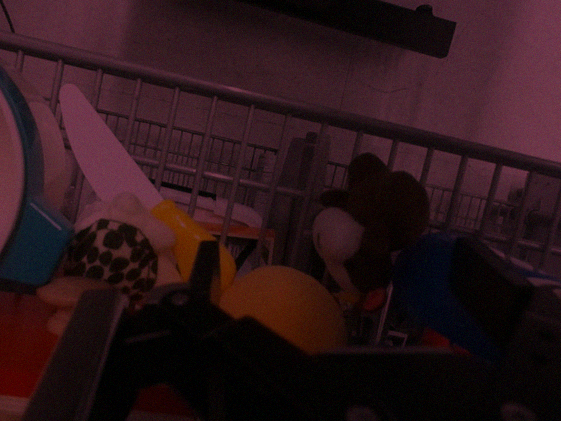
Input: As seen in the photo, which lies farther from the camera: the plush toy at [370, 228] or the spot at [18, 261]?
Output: the plush toy at [370, 228]
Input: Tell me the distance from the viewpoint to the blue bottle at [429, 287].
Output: about 19.3 cm
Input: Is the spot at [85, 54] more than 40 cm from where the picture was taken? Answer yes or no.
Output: no
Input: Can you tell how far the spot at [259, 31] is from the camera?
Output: about 93.4 cm
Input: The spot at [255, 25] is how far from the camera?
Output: about 93.2 cm
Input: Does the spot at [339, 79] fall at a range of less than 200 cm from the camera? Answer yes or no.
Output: yes
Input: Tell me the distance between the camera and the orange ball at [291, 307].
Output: about 19.2 cm
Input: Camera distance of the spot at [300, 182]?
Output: about 80.5 cm
